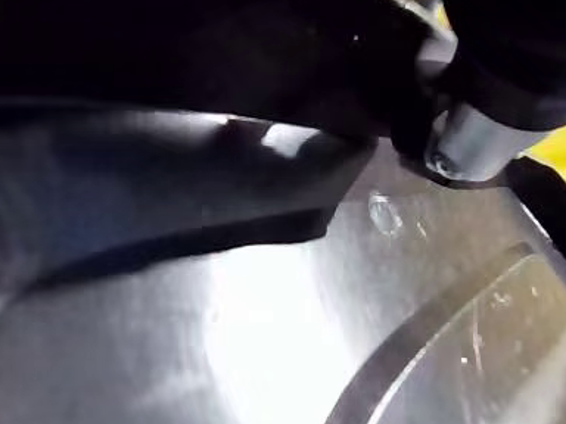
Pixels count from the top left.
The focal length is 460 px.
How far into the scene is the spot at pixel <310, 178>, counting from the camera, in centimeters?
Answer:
Roughly 9.6 cm
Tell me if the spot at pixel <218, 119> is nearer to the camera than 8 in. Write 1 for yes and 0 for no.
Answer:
1
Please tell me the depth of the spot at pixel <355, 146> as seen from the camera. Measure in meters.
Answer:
Roughly 0.106 m
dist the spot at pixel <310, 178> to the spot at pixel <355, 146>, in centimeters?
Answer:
Roughly 1.7 cm
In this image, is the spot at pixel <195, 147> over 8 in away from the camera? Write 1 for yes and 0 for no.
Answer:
0
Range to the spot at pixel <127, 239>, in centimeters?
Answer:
Roughly 7.2 cm
